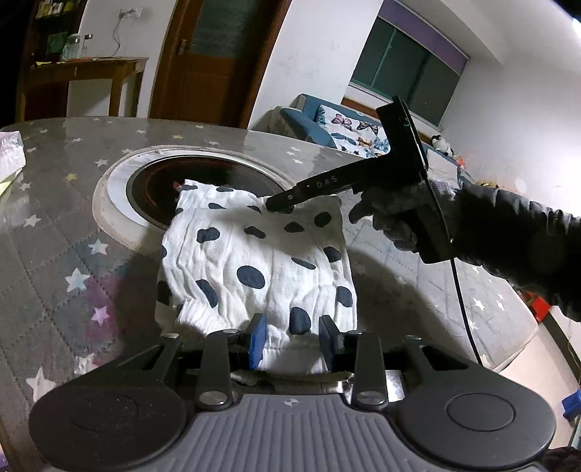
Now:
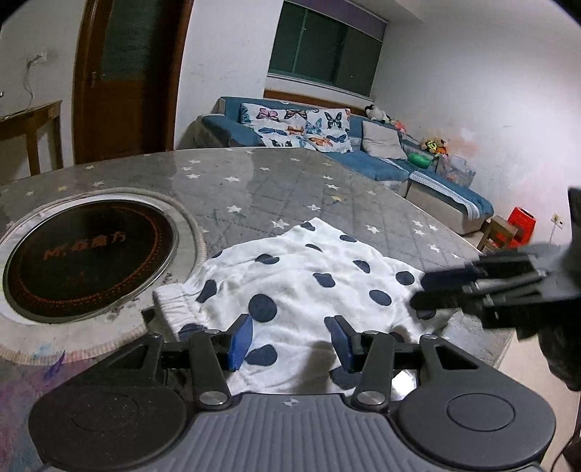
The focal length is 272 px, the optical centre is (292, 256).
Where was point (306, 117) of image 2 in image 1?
[377, 133]
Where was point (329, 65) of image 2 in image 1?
[407, 87]
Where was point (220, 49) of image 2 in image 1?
[310, 49]
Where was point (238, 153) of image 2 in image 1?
[328, 152]
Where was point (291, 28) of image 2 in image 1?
[378, 44]
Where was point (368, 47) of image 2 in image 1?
[446, 78]
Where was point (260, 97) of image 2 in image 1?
[338, 103]
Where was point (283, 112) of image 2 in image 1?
[357, 122]
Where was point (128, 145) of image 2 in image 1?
[204, 117]
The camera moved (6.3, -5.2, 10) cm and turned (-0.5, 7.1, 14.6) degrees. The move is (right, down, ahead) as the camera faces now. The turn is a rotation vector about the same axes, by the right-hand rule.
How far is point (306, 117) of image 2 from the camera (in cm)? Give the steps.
Same point in image 1: (377, 133)
Lens distortion: too large to triangulate
Depth ≈ 221.2 cm
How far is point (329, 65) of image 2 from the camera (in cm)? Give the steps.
Same point in image 1: (407, 87)
Lens distortion: too large to triangulate
Depth ≈ 276.9 cm
